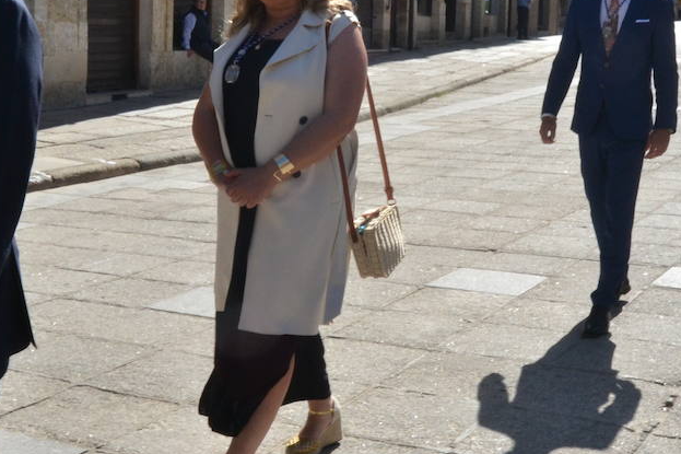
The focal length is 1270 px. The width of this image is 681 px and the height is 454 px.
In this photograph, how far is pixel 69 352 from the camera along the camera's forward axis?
5.36 metres

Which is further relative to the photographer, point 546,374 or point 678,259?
point 678,259

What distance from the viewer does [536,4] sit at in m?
45.0

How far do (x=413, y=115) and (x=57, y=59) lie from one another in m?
4.80

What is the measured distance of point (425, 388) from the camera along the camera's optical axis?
4.88 m

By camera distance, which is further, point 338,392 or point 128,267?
point 128,267

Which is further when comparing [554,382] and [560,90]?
[560,90]

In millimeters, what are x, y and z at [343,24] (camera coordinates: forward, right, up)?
(3687, 9, 589)

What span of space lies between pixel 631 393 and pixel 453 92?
15888 millimetres

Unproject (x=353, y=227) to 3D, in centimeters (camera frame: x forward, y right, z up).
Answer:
(386, 4, 0)

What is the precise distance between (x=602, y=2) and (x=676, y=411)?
2.14 meters

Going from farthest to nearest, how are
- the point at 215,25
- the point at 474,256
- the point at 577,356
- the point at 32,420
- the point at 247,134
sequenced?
the point at 215,25
the point at 474,256
the point at 577,356
the point at 32,420
the point at 247,134

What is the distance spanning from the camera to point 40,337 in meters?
5.61

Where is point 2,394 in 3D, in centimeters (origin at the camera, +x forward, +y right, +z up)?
(475, -126, -62)

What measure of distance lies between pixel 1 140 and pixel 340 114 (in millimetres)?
1425

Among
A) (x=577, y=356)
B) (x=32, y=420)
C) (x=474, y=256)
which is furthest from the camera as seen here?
(x=474, y=256)

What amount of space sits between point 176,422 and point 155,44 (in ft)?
49.8

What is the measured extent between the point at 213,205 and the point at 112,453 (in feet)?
17.3

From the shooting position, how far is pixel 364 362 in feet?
17.2

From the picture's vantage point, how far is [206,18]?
20.1 meters

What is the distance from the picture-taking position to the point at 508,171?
1133 cm

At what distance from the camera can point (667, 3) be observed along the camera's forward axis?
5.72 meters

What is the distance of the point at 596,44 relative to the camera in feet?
19.1
